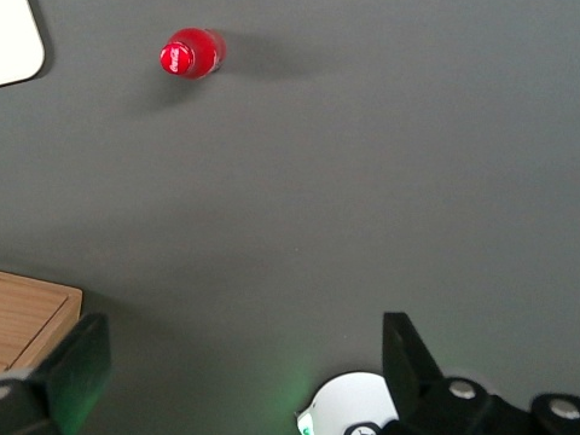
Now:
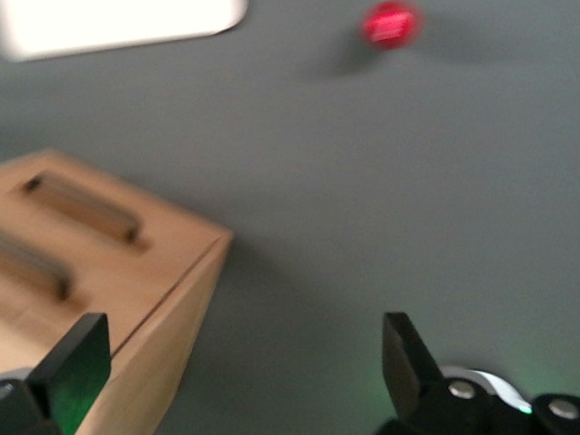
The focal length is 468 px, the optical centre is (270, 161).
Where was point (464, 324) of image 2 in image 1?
[333, 331]
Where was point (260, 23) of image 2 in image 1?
[66, 66]
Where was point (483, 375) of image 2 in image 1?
[361, 375]
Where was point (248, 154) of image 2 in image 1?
[82, 203]
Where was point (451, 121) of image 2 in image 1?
[278, 137]
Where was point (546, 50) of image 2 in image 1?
[350, 57]
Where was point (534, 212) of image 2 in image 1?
[372, 210]
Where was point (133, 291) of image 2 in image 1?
out of view
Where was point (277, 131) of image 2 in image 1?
[108, 175]
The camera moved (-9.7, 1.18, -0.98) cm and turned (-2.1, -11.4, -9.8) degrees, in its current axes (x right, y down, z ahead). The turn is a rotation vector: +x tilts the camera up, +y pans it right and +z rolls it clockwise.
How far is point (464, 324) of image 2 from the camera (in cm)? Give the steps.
In image 1: (333, 331)
Lens distortion: small
Corrected for the turn = (333, 331) rotated by (2.1, 11.4, 9.8) degrees = (400, 335)
Parallax in x = 400 − 464 = -64 px
Pixels from centre = 400 − 270 = 130 px
Depth = (focal length × move right − pixels from centre × move ahead) / parallax = (468 × (-9.7) − 130 × (-0.98)) / (-64) = (-4539.6 − (-127.4)) / (-64) = -4412.2 / (-64) = 68.9 cm
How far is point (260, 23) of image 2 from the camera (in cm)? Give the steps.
In image 1: (66, 66)
Lens distortion: small
Corrected for the turn = (66, 66) rotated by (2.1, 11.4, 9.8) degrees = (187, 30)
Parallax in x = 187 − 260 = -73 px
Pixels from centre = 187 − 270 = -83 px
Depth = (focal length × move right − pixels from centre × move ahead) / parallax = (468 × (-9.7) − (-83) × (-0.98)) / (-73) = (-4539.6 − 81.34) / (-73) = -4620.94 / (-73) = 63.3 cm
